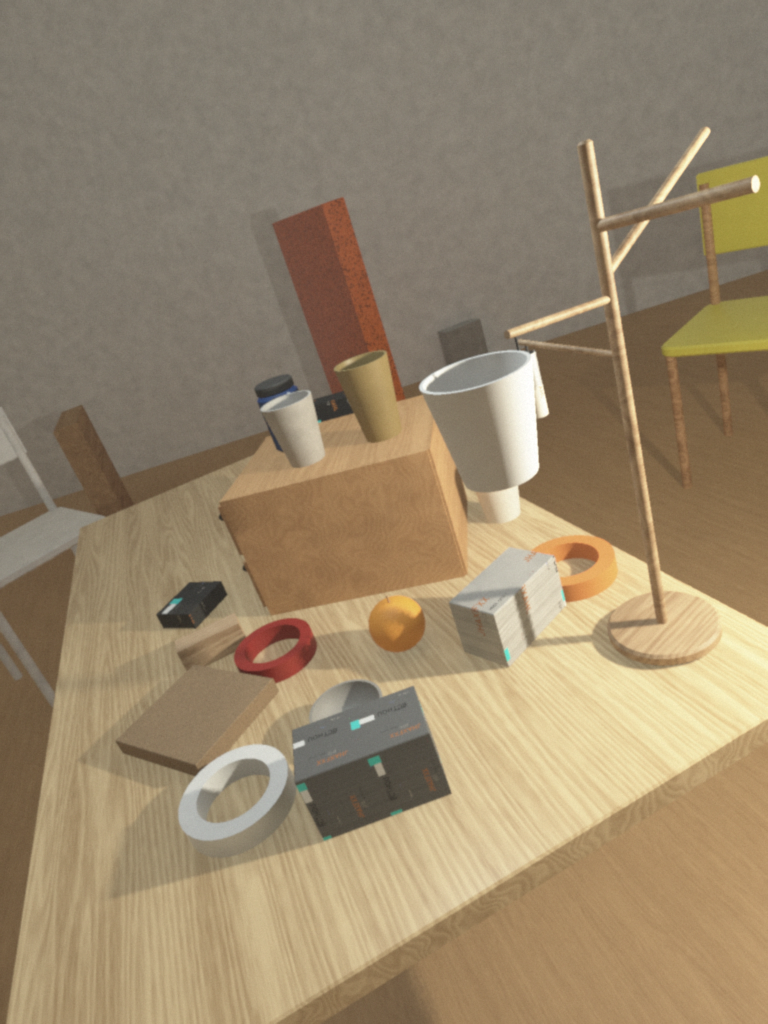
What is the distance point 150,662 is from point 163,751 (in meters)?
0.245

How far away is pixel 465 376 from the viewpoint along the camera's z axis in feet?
1.735

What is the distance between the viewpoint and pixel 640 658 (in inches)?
26.24

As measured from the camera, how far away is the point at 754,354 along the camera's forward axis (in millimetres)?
2911

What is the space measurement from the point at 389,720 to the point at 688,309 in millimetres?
3859

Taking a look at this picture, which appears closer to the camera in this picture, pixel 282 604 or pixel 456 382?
pixel 456 382

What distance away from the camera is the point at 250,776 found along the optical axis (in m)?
0.700

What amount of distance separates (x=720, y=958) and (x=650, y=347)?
2.991 metres

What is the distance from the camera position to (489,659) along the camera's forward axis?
0.744 m

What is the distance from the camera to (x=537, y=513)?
3.298 ft

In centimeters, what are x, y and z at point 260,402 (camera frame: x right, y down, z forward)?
(-17.8, -15.8, 97.3)

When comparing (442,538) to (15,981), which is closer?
(15,981)

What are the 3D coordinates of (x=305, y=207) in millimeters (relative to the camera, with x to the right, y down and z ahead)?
(-437, -1694, 3753)

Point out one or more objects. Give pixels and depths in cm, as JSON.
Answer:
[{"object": "block", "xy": [210, 642], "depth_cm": 90.5}]

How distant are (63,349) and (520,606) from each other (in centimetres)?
400.8

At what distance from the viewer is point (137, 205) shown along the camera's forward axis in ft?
12.158

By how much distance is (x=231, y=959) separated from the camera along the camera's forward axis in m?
0.527

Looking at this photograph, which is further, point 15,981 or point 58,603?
point 58,603
